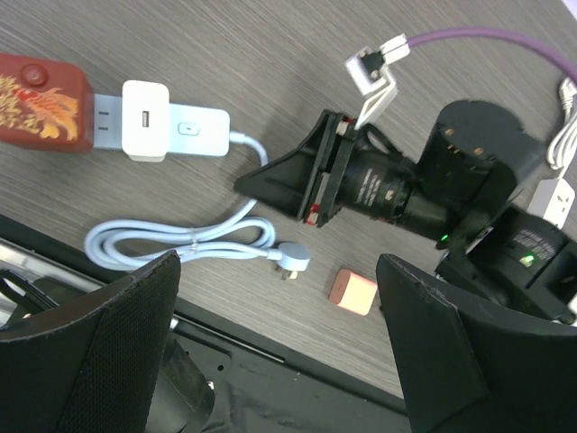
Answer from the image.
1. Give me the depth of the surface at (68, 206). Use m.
around 0.316 m
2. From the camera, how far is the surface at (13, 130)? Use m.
around 0.232 m
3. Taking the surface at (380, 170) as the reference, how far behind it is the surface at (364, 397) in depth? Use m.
around 0.159 m
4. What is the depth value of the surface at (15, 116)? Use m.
around 0.231 m
